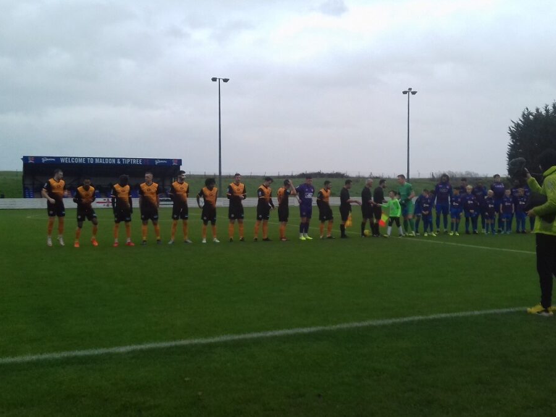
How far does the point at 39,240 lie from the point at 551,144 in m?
58.0

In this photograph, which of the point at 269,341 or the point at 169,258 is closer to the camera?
the point at 269,341

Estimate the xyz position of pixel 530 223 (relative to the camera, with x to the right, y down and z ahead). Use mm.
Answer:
(9081, 556, 20859)

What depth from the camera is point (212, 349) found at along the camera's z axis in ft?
17.7

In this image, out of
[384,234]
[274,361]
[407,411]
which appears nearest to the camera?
[407,411]

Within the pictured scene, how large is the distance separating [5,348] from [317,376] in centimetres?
291

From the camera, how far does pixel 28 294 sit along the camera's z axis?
26.6 ft

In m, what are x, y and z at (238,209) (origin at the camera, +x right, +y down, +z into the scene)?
(-1.11, 0.04, 16.53)

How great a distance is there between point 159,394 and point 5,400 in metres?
1.06

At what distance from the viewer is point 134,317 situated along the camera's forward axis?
668 centimetres

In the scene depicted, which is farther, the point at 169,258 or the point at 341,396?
the point at 169,258

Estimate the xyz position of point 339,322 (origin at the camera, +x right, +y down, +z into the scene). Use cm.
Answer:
(68, 126, 641)

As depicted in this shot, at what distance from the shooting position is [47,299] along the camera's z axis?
7781mm

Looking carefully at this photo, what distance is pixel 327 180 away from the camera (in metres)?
17.9

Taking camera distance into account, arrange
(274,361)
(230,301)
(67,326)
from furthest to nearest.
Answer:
(230,301) > (67,326) > (274,361)

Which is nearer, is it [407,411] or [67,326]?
[407,411]

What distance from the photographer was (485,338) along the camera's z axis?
18.7 ft

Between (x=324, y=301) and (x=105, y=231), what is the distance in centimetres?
1401

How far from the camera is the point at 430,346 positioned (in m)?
5.42

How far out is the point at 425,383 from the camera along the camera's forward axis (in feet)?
14.7

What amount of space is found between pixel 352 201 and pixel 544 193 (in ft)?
37.6

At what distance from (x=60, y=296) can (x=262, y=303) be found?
279 centimetres

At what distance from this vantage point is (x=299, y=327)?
20.3 feet
